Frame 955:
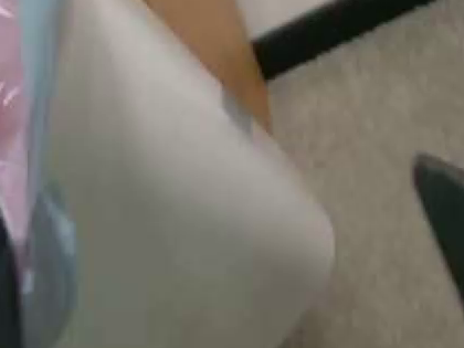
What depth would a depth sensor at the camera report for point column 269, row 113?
701 millimeters

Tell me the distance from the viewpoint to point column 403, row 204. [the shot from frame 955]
543 millimeters

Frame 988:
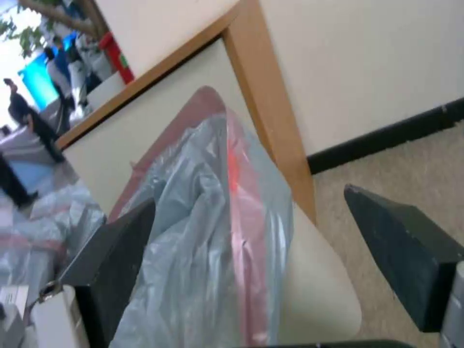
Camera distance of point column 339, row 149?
614 millimeters

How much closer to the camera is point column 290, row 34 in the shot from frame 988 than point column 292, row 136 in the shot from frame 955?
148 millimeters

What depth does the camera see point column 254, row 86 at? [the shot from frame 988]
313 millimeters

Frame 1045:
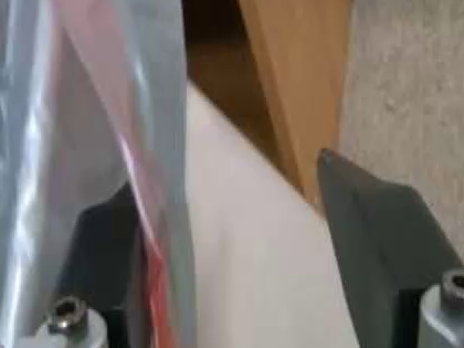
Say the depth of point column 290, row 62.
384 millimeters

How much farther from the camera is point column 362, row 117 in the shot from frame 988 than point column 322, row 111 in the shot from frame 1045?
86 millimeters

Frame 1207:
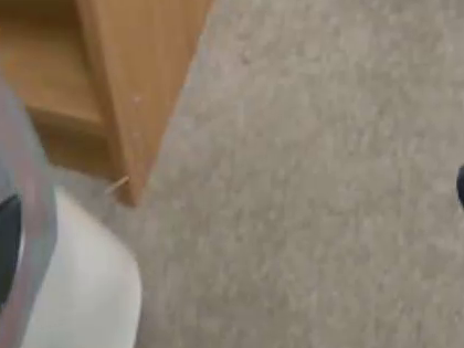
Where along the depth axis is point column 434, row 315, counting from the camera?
394 millimeters

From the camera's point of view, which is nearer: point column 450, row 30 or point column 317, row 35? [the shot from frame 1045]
Point column 317, row 35

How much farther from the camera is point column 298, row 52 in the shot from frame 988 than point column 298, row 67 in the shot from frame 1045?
129 millimeters

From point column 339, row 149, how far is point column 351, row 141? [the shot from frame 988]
33 millimeters

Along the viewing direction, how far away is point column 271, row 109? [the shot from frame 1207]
499 millimeters

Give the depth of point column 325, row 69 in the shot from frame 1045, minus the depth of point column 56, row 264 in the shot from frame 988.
-149 millimeters

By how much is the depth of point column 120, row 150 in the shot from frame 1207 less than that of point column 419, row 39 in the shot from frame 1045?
161 millimeters

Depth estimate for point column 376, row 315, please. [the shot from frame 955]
490 millimeters

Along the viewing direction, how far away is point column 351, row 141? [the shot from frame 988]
598 millimeters

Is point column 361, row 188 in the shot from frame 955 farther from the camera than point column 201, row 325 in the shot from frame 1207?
Yes

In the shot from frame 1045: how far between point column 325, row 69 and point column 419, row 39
150 millimeters

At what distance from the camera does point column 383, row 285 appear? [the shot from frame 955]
503 millimeters

